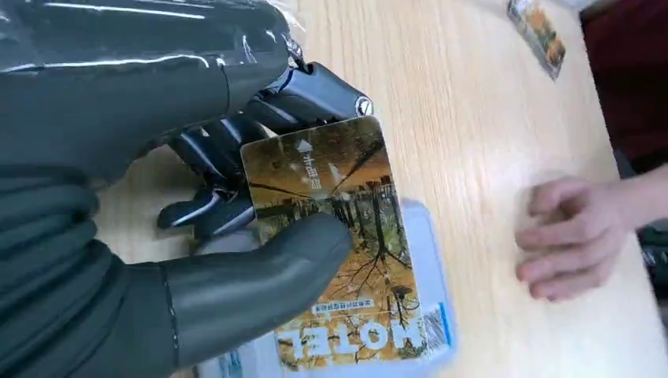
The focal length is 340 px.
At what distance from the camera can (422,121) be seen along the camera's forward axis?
20.2 cm

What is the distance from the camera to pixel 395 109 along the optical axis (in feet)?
0.630

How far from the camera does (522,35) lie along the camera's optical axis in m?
0.304

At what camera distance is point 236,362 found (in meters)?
0.108

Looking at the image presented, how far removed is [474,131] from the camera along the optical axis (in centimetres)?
23.0

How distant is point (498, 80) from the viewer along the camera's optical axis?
263 mm

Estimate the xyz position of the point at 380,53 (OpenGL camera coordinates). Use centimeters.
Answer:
(2.4, 8.0, -19.7)

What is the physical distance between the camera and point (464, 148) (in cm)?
21.9

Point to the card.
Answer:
(369, 261)

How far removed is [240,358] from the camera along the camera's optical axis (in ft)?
0.354
